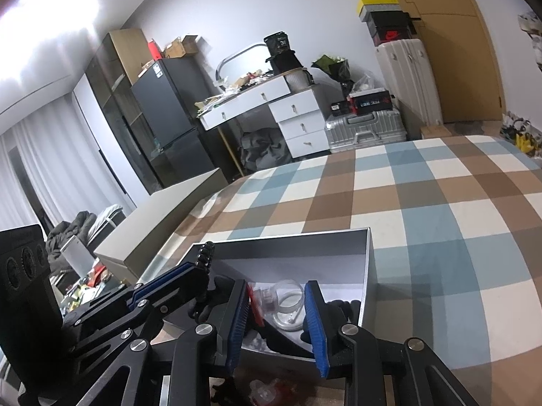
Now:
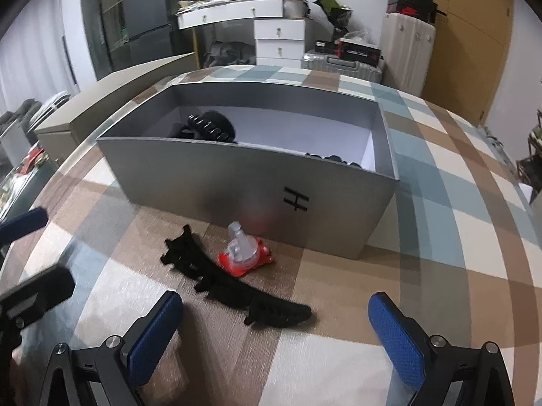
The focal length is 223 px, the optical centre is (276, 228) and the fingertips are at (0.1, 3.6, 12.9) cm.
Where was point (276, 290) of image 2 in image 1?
out of view
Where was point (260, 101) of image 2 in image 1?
[274, 252]
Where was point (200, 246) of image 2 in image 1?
[239, 390]
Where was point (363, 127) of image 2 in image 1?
[359, 254]
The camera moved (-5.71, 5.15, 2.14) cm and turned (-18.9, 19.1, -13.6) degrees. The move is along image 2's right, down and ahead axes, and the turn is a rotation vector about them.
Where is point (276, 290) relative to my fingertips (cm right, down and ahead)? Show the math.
In image 1: out of view, so can't triangulate
Depth by eye: about 11.9 cm
Right of the camera = (x - centre x) * depth / focal length = (276 - 276) * 11.9 / 223 = 0.0 cm
Down from the camera = (y - centre y) * depth / focal length = (290 - 228) * 11.9 / 223 = 3.3 cm
From the fingertips = (right, down, depth) - fingertips = (0.0, 3.3, 11.9) - (0.1, 3.6, 12.9) = (-0.1, -0.3, -1.0) cm
Between the fingers? yes
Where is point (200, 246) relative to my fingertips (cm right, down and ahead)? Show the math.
In image 1: (239, 390)
Lens distortion: too large to triangulate
Depth by eye: about 13.4 cm
Right of the camera: about -4.8 cm
Down from the camera: about 1.1 cm
From the fingertips = (right, down, depth) - fingertips = (-4.8, 1.1, 13.4) - (0.1, 3.6, 12.9) = (-4.9, -2.5, 0.5) cm
Between the fingers? no
